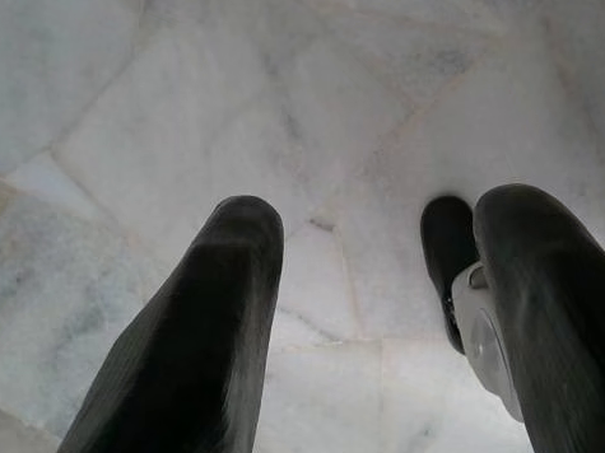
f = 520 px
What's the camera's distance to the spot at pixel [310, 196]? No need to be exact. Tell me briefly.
About 66 cm from the camera.
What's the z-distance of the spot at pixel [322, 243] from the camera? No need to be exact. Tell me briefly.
I'd say 67 cm.
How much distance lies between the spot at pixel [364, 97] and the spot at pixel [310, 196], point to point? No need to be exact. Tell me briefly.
Around 14 cm, point to point.
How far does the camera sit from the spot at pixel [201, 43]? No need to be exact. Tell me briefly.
Its depth is about 67 cm.
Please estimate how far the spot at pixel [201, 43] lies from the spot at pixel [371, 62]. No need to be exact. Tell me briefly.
Estimated: 22 cm.
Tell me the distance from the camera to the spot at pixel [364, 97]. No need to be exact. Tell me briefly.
It's about 64 cm away.
